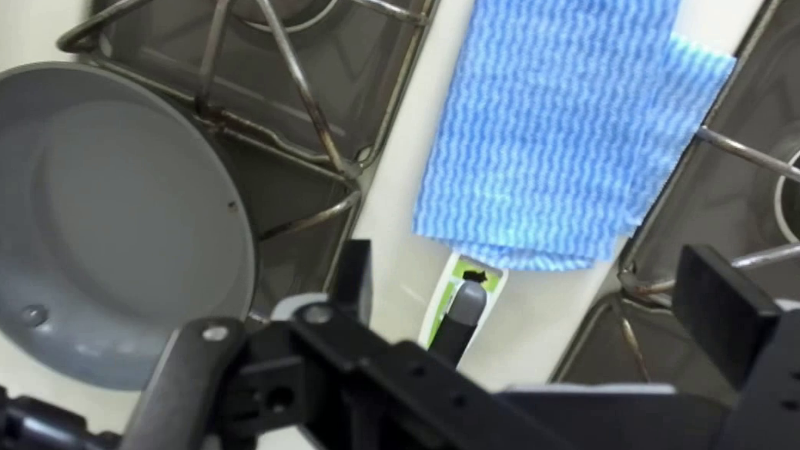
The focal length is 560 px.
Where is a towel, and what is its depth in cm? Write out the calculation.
Position in the image: (550, 145)
Endpoints: (451, 84), (680, 152)
Size in pixels = √((680 − 451)² + (152 − 84)²) = 239 px
True size ≈ 14.3 cm
Depth = focal length × true size / size in pixels = 560 × 14.3 / 239 = 33.5 cm
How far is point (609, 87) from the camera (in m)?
0.334
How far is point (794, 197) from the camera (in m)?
0.345
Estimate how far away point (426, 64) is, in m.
0.352
